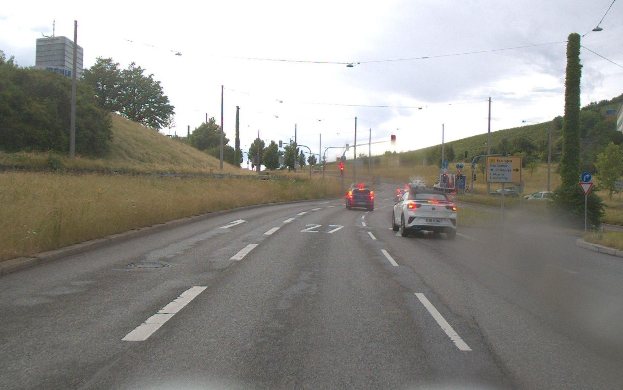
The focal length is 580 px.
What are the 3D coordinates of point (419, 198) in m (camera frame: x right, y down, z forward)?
(3.46, 0.11, 18.68)

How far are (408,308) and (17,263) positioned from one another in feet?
21.6

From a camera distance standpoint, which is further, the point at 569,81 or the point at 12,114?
the point at 12,114

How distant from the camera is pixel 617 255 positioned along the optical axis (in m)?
15.8

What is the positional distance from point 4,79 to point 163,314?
46.0 meters

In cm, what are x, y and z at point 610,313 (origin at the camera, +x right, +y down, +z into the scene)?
(392, 147, 754)

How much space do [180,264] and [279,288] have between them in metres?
3.15

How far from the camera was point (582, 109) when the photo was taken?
1440 inches

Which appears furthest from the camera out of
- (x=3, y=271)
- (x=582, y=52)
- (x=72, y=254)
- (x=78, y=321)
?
(x=582, y=52)

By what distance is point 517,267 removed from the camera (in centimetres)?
1211

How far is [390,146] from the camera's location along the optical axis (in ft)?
202

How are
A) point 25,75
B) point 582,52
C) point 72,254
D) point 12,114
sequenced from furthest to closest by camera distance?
point 25,75, point 12,114, point 582,52, point 72,254

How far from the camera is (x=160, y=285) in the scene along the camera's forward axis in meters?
9.05

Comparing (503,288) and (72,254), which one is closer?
(503,288)

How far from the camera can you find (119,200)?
17016mm

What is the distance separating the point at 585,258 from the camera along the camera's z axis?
47.7 feet

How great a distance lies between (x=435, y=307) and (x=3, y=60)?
59831 millimetres

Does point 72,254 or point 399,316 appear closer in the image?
point 399,316

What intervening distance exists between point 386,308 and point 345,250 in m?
7.01

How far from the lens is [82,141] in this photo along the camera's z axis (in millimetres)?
49287

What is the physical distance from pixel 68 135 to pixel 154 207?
1343 inches

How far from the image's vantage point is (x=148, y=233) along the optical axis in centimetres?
1679

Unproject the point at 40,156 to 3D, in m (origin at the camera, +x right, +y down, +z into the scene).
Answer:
(-19.72, -2.64, 43.16)
